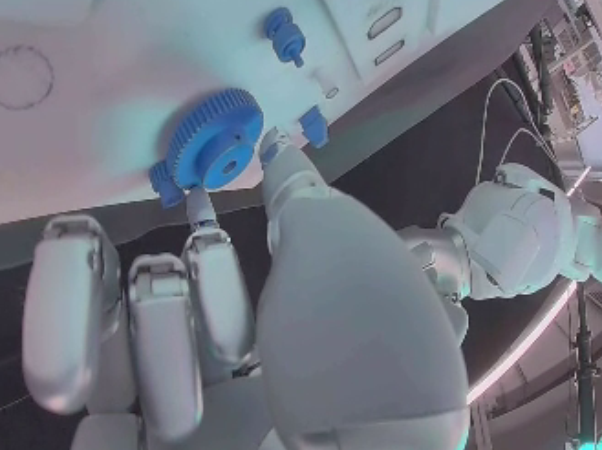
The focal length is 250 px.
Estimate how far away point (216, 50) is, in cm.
10.1
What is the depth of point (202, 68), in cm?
10.6
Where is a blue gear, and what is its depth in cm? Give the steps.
Position in the image: (213, 145)
Edge pixels: (175, 182), (255, 102)
Size in the image = sqrt((255 - 175)^2 + (182 - 102)^2) = 113 px
True size: about 6.1 cm
Distance from the camera = focal length * true size / size in the image = 250 * 6.1 / 113 = 13.5 cm
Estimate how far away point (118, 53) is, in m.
0.073
